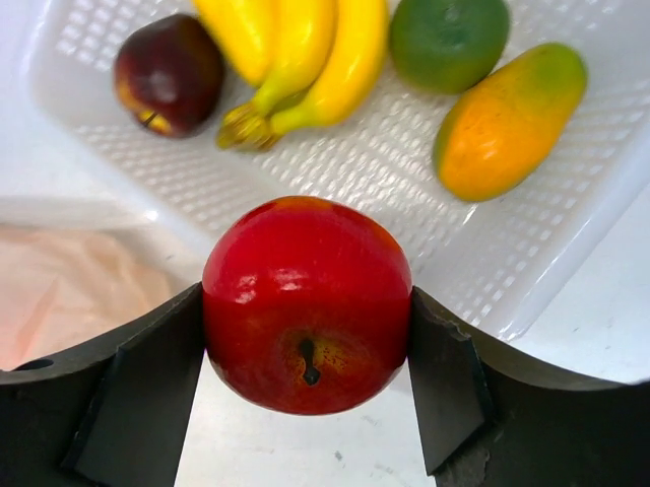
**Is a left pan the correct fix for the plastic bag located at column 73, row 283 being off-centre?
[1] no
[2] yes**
[2]

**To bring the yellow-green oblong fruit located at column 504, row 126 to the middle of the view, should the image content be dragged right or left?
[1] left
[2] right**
[1]

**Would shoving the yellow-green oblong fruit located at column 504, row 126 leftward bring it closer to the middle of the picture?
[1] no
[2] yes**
[2]

